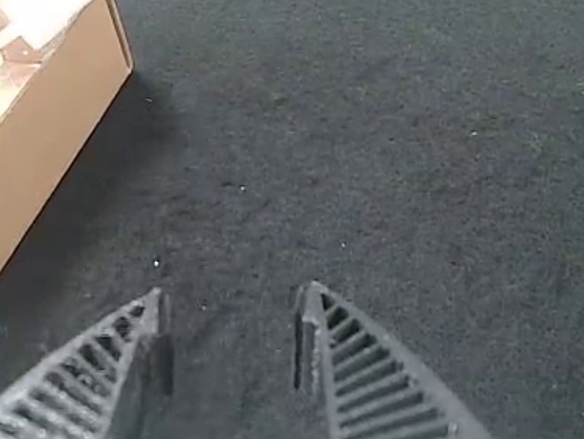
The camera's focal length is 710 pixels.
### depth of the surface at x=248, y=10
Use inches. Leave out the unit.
12.9

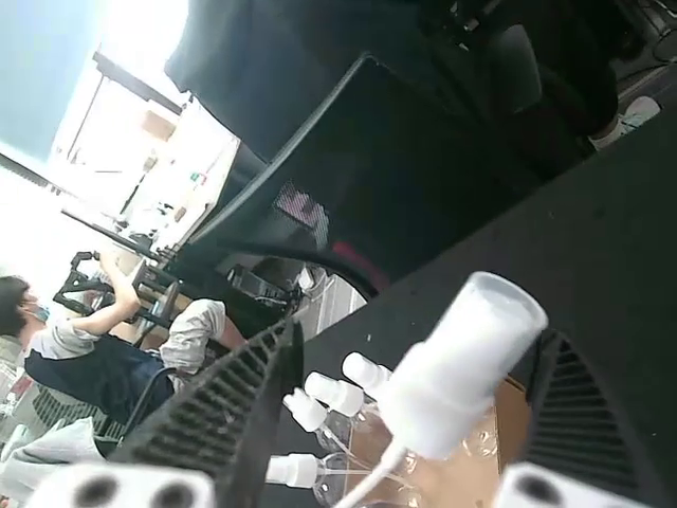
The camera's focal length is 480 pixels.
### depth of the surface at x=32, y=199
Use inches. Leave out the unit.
87.5

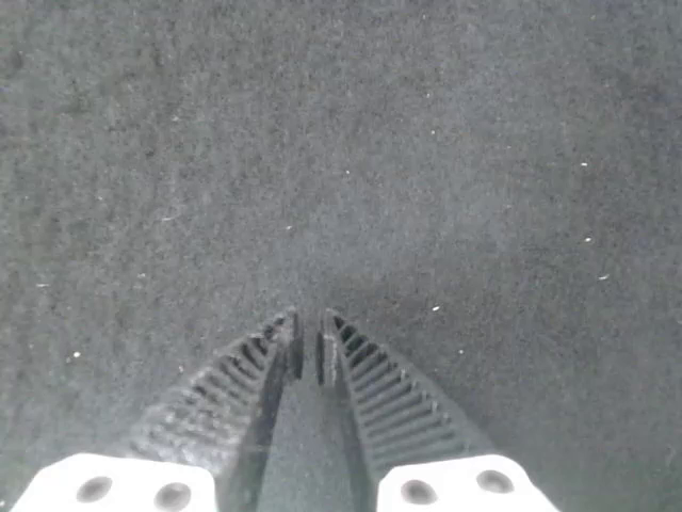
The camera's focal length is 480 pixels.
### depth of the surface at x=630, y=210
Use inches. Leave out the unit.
5.4

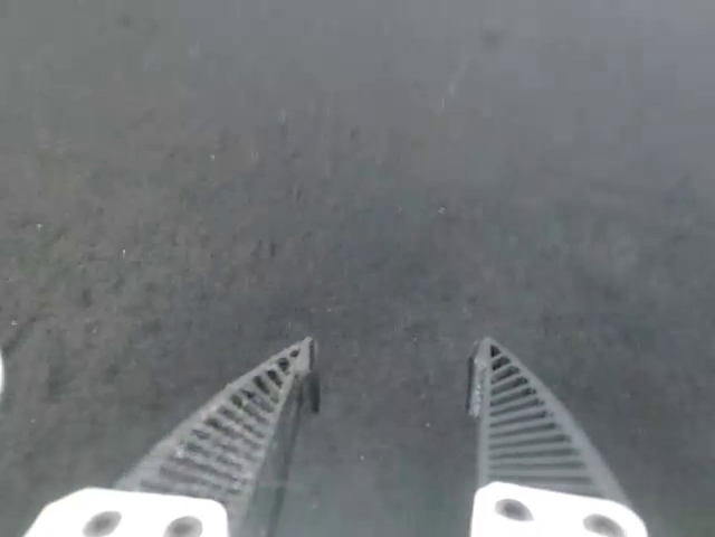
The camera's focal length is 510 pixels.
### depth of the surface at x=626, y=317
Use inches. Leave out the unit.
8.1

